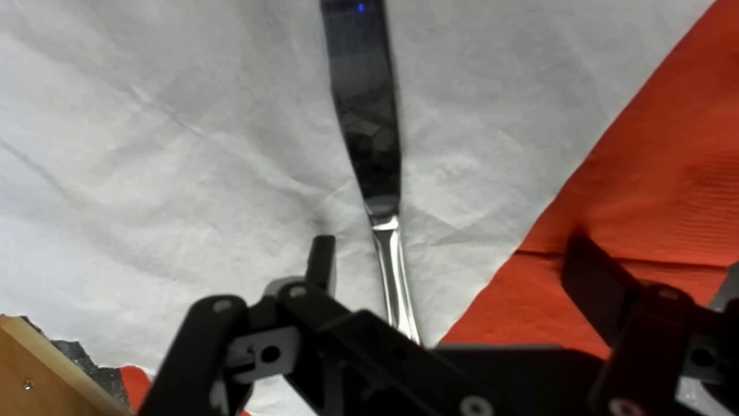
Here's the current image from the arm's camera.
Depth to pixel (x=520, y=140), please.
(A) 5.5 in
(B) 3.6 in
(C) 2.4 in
(A)
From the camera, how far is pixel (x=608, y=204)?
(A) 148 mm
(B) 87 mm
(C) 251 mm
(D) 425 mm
(A)
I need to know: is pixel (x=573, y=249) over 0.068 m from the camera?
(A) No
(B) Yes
(B)
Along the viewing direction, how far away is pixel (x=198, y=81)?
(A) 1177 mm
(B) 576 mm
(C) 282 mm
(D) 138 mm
(D)
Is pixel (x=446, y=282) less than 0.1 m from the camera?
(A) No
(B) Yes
(A)
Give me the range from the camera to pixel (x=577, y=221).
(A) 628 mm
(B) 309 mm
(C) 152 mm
(C)
